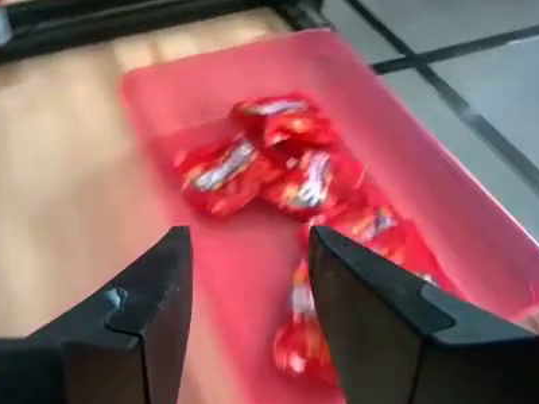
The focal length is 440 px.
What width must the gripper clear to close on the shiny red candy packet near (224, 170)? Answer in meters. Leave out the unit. 0.063
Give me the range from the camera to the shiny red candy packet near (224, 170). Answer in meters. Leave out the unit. 0.334
